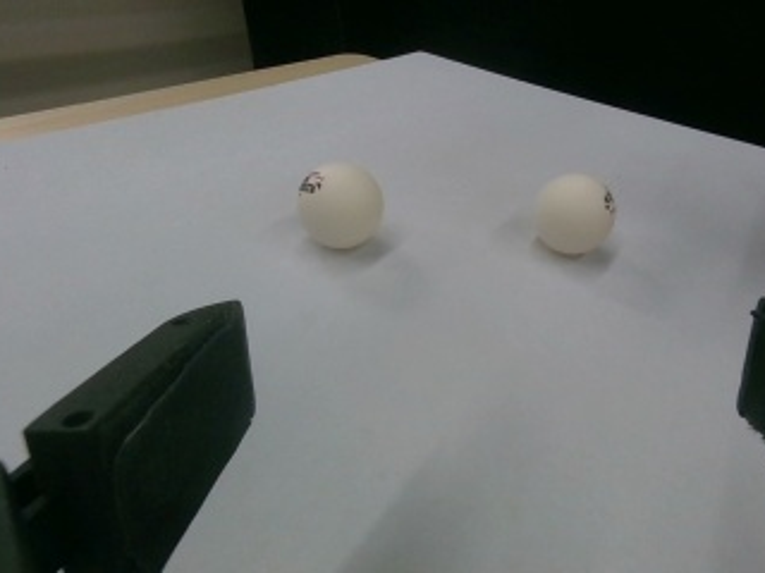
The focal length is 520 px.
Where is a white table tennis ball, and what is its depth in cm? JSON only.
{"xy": [574, 199], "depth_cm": 24.2}
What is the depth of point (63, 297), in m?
0.205
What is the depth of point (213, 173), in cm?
29.7
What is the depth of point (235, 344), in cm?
8.1
